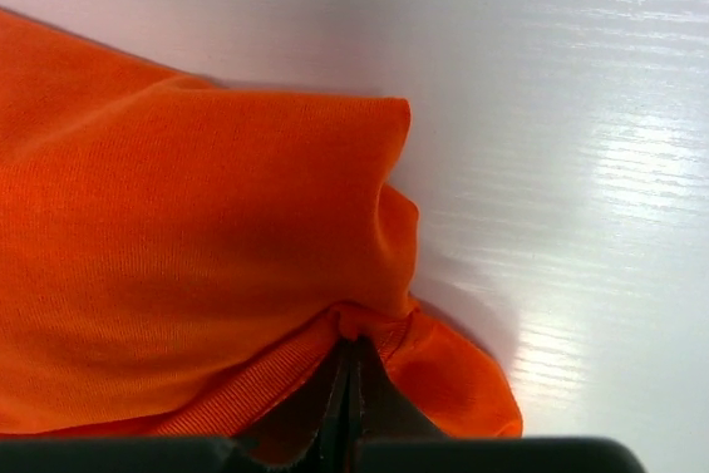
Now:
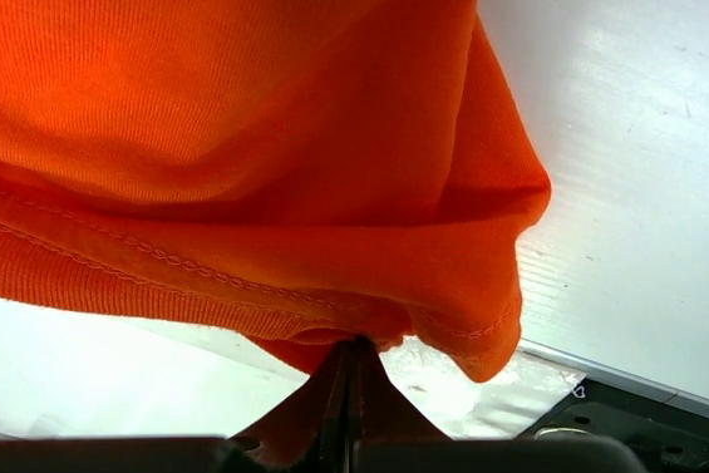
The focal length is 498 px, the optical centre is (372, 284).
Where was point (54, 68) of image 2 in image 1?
out of view
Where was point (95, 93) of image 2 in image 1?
out of view
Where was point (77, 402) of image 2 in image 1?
out of view
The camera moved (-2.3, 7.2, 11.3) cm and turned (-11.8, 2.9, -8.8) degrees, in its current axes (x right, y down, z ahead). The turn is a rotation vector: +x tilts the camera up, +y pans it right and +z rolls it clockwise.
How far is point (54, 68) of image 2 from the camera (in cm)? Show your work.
Match in image 1: out of view, so can't triangulate
Depth ≈ 10.2 cm
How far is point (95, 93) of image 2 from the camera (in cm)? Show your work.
Match in image 1: out of view, so can't triangulate
Depth ≈ 10.6 cm
